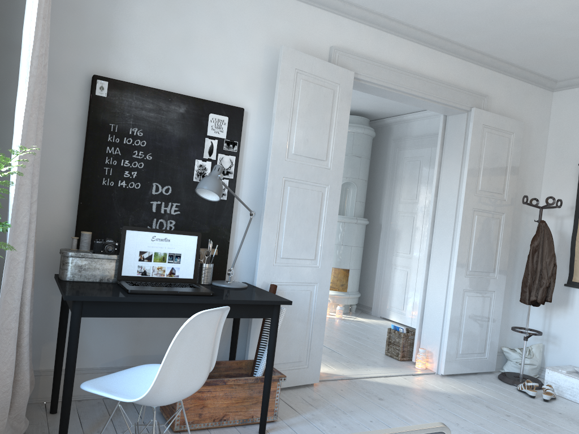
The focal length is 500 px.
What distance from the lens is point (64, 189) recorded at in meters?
2.90

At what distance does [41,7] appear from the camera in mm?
1997

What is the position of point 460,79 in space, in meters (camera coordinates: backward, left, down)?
(-4.33, -1.48, -1.26)

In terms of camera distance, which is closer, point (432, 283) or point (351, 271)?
point (432, 283)

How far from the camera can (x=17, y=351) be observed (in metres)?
2.22

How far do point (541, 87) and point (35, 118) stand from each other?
178 inches

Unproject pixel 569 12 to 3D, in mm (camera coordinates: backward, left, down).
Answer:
(-3399, -1900, -1452)

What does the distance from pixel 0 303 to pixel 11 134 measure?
1.16 m

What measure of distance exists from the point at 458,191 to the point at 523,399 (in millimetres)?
1773

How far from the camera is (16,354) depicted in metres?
2.23

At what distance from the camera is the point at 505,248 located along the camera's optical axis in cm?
462

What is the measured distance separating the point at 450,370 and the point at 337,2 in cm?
316

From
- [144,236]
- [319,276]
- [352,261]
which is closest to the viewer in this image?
[144,236]

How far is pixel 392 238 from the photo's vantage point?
687 cm

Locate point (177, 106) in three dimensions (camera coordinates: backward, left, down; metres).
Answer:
(-3.12, 0.70, -0.75)

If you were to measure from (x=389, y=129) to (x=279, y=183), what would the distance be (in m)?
4.29

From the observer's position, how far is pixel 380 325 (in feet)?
21.0

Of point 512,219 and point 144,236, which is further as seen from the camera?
point 512,219

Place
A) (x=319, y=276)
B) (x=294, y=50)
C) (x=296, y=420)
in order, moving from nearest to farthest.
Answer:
(x=296, y=420) → (x=294, y=50) → (x=319, y=276)

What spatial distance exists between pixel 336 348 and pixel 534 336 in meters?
1.92

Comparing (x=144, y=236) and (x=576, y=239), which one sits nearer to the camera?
(x=144, y=236)

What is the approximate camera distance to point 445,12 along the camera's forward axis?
3612 millimetres

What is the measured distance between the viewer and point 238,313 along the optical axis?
2.68m
